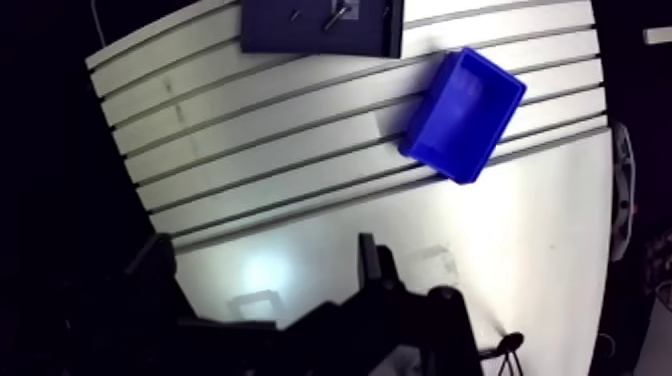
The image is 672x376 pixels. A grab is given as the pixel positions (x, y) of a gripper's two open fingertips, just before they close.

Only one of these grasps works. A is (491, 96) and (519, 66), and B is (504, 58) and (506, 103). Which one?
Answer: A

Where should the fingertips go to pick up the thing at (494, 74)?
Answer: [[428, 61], [456, 96]]

